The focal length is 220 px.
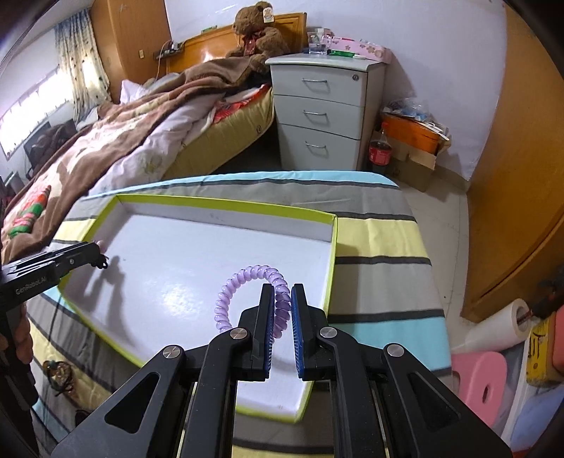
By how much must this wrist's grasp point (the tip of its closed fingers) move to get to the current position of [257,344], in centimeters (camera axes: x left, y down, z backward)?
(0.9, 0.2, 5.9)

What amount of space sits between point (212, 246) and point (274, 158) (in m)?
1.042

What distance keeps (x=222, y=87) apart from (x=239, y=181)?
2.401 feet

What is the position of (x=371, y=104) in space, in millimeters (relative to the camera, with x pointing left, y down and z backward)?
(-369, -536, -702)

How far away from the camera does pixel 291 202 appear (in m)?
0.228

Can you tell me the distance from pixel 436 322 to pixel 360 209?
136 millimetres

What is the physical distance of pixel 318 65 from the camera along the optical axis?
0.582 meters

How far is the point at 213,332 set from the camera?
5.88 inches

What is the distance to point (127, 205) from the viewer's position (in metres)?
0.234

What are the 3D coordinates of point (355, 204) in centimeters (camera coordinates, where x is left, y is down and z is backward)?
(-7.9, -3.4, -21.9)

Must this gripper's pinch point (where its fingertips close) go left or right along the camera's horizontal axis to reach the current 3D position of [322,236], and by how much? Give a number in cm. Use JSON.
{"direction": "right", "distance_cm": 3.6}

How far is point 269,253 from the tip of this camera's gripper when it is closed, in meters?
0.066

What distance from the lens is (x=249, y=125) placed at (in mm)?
792

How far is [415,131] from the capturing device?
2.461 ft

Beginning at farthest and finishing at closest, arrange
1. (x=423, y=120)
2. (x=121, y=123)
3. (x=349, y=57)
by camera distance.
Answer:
(x=121, y=123), (x=423, y=120), (x=349, y=57)

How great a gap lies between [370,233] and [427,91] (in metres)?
1.096

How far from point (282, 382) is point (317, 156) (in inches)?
36.57

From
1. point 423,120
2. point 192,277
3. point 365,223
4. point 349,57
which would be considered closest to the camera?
point 192,277

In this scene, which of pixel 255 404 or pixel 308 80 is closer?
pixel 255 404

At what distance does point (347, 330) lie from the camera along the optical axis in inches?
5.65

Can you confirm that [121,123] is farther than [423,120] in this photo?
Yes

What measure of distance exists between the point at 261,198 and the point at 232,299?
0.379 ft

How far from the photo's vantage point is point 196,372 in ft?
0.195

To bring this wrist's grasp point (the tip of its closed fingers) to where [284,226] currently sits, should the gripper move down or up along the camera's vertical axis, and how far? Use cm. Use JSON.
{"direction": "up", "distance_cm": 4.5}

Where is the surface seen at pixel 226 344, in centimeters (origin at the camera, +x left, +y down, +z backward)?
(1.9, 3.8, -6.8)

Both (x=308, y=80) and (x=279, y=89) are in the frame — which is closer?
(x=308, y=80)

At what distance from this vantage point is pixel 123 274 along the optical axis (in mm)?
185
